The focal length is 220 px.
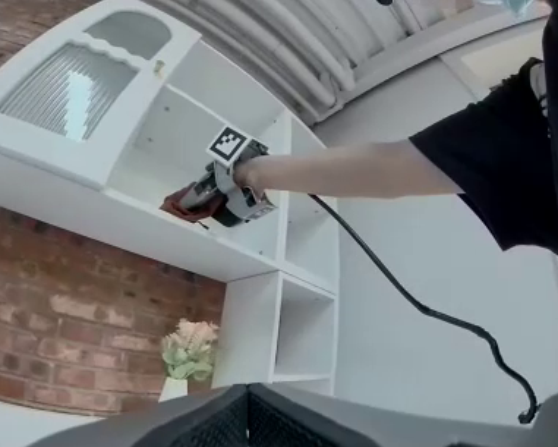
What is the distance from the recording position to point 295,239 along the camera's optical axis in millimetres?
937

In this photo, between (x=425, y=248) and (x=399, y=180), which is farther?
(x=425, y=248)

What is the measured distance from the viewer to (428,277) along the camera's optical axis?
846 millimetres

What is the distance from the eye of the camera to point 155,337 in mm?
510

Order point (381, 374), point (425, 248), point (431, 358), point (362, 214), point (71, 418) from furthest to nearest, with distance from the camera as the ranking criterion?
point (362, 214), point (425, 248), point (381, 374), point (431, 358), point (71, 418)

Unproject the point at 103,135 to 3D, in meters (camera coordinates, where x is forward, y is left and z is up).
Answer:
(0.297, 0.276, 0.161)

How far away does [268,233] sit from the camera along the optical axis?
0.60 m

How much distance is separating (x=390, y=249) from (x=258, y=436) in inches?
42.72

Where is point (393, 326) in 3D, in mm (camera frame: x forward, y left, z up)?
(839, -499, -408)

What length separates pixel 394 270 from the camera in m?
0.96

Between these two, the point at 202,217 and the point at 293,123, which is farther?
the point at 293,123

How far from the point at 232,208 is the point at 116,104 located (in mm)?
292

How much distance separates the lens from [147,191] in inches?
22.83

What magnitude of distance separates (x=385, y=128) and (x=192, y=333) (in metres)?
1.53

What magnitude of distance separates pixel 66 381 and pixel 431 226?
4.612 feet

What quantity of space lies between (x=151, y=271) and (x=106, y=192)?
36.0 centimetres

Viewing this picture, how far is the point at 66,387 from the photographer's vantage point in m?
0.29

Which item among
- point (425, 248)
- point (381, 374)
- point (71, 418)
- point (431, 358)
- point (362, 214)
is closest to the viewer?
point (71, 418)

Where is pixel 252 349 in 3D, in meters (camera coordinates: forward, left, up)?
(0.472, 0.057, -0.301)

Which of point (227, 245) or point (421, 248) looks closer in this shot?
point (227, 245)

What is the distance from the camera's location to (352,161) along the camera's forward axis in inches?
13.24

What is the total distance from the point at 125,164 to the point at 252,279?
49.5 centimetres

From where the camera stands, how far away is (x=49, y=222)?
35.9 centimetres
